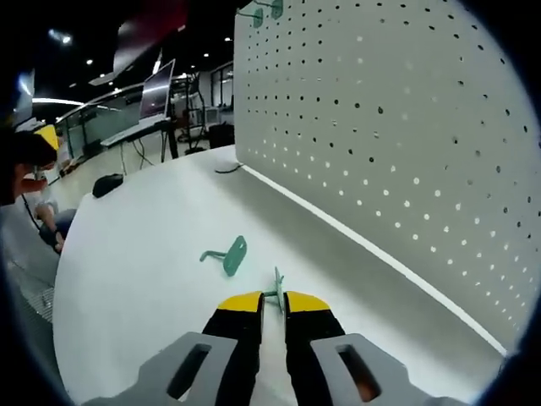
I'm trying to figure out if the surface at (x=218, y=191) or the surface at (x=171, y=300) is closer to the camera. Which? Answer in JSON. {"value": "surface at (x=171, y=300)"}
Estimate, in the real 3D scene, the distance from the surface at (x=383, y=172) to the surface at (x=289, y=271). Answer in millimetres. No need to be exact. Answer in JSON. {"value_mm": 135}
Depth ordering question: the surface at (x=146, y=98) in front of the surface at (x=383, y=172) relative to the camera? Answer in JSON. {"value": false}
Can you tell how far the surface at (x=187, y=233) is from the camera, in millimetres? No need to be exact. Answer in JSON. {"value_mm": 204}
